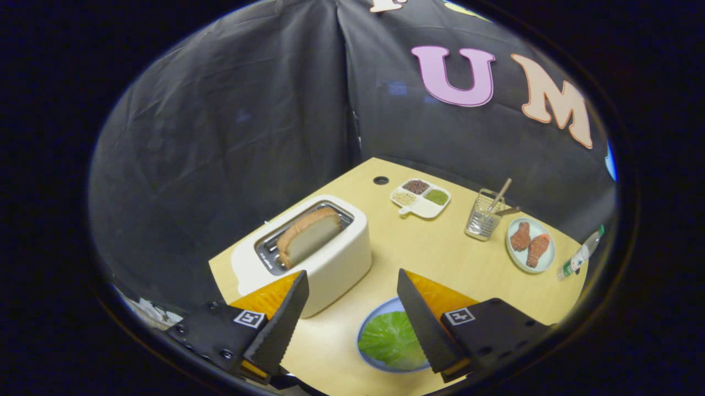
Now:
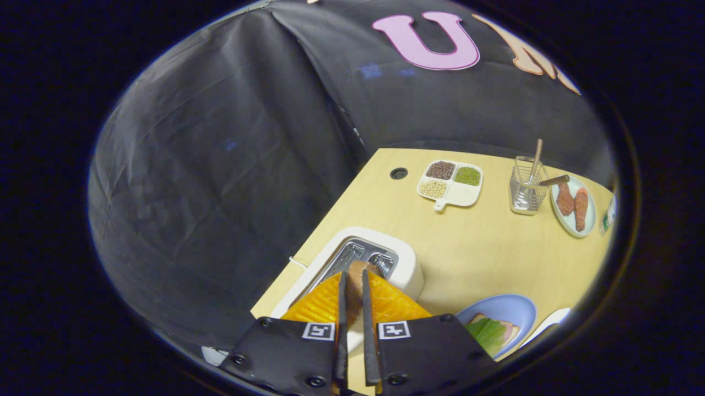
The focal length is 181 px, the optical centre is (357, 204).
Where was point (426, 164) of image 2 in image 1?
[406, 179]
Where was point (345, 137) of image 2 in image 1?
[348, 139]
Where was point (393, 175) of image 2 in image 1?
[376, 180]
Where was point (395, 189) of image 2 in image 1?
[372, 191]
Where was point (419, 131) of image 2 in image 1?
[413, 151]
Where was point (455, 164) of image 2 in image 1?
[430, 185]
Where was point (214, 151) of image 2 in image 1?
[237, 115]
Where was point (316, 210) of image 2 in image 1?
[299, 193]
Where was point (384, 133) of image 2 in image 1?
[381, 145]
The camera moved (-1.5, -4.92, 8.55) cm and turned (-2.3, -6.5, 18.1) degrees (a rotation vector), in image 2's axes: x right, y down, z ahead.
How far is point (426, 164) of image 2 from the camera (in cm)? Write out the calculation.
Match in image 1: (406, 179)
Lens distortion: too large to triangulate
Depth ≈ 52.0 cm
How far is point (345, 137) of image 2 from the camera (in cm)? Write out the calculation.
Match in image 1: (348, 139)
Lens distortion: too large to triangulate
Depth ≈ 76.3 cm
